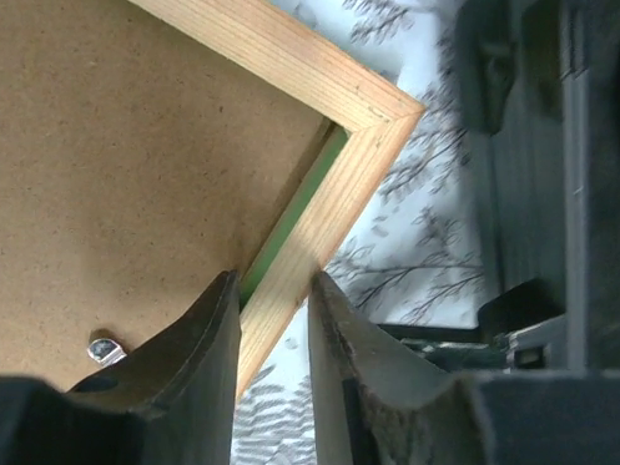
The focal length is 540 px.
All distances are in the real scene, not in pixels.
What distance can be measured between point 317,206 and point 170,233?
0.041 metres

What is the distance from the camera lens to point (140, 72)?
4.98 inches

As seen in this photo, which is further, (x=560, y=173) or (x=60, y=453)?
(x=560, y=173)

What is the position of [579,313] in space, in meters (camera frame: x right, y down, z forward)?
(0.066, 0.020, 0.138)

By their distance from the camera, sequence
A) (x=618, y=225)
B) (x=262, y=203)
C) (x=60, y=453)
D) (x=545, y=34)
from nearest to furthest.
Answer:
(x=60, y=453) < (x=545, y=34) < (x=618, y=225) < (x=262, y=203)

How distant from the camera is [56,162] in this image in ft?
0.424

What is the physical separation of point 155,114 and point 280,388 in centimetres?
10.5

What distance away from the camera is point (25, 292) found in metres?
0.140

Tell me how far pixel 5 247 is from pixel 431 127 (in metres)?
0.123

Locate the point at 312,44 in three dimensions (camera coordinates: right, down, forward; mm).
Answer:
(0, -43, 123)

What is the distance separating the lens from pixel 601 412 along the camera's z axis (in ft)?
0.110

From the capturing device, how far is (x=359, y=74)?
0.130 meters

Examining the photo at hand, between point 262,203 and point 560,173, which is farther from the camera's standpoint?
point 262,203

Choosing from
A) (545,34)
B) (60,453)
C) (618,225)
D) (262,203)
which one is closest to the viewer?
(60,453)

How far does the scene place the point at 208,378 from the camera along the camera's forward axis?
0.076 metres

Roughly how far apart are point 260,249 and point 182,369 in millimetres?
77

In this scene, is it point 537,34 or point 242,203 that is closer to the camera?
point 537,34

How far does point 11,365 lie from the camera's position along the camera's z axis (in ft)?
0.483

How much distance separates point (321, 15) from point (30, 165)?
0.272 ft

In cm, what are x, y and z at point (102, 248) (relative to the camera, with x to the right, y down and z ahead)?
(-5.6, 0.4, 14.2)

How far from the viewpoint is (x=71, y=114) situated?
126 millimetres

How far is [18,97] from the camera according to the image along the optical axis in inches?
4.74

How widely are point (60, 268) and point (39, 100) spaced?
45 millimetres
